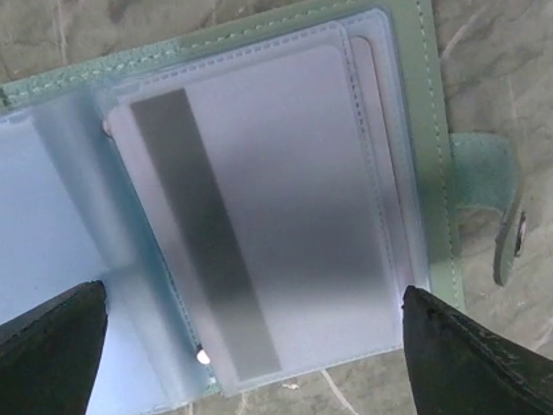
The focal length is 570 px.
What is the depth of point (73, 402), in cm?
12.4
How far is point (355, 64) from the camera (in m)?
0.131
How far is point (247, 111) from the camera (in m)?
0.131
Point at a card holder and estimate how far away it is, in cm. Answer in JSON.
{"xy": [217, 172], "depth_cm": 13.7}
